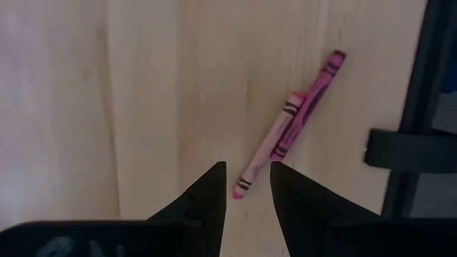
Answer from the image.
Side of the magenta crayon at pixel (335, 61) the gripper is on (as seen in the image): left
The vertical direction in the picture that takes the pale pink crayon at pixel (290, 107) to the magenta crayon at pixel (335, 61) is up.
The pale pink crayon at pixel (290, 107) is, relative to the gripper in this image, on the right.
